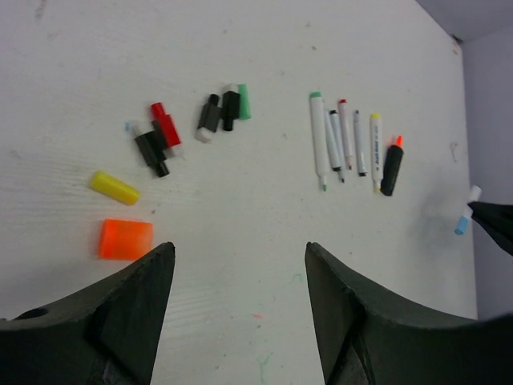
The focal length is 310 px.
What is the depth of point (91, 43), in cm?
21.0
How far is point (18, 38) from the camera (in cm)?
18.5
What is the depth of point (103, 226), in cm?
20.5
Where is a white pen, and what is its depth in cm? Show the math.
Position in the image: (316, 96)
Edges: (315, 91), (324, 190)
Apparent size = √((324 − 315)² + (190 − 91)²) = 99 px
Physical size ≈ 11.1 cm
Distance = focal length × physical size / apparent size = 310 × 11.1 / 99 = 34.8 cm
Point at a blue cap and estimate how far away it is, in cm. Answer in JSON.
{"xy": [462, 226], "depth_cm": 47.6}
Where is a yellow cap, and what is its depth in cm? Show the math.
Position in the image: (102, 182)
Edges: (92, 177), (137, 200)
Apparent size = √((137 − 92)² + (200 − 177)²) = 51 px
Physical size ≈ 3.1 cm
Distance = focal length × physical size / apparent size = 310 × 3.1 / 51 = 18.8 cm
